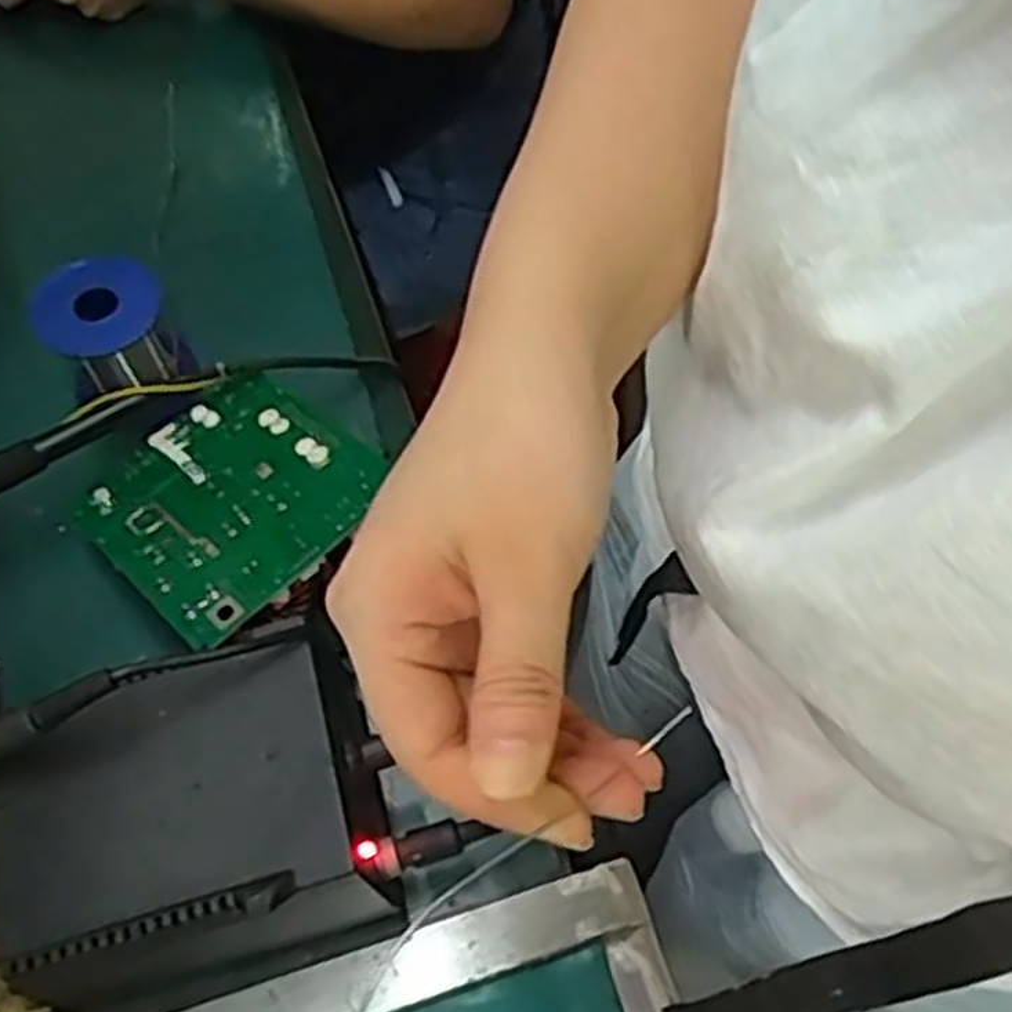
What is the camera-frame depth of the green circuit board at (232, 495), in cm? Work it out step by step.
Edges: (153, 610), (343, 430)
Real span across the line of sight ≈ 12.7 cm
Apparent span = √((343 − 153)² + (610 − 430)²) = 262 px
Focal length ≈ 1090 px
Depth = focal length × real span / apparent span = 1090 × 12.7 / 262 = 52.8 cm
